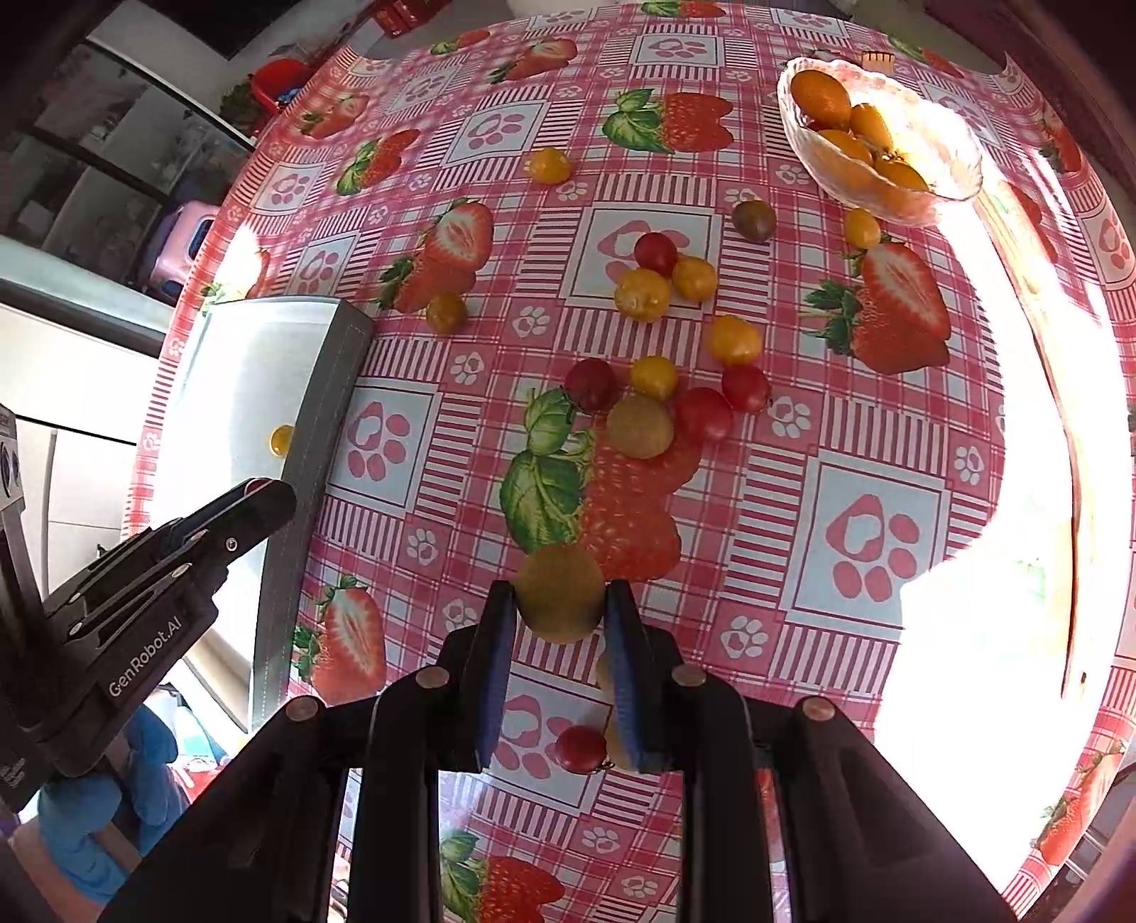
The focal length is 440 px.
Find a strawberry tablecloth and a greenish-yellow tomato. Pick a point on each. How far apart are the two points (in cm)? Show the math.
Strawberry tablecloth: at (852, 525), depth: about 15.2 cm
Greenish-yellow tomato: at (559, 591), depth: about 11.1 cm
Difference in the image plane: about 12.3 cm
Depth difference = 15.2 - 11.1 = 4.1 cm
Straight-line distance = sqrt(difference in the image plane^2 + depth difference^2) = sqrt(12.3^2 + 4.1^2) = 13.0 cm
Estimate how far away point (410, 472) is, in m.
0.221
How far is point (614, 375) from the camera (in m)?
0.181
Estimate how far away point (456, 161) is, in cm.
25.1
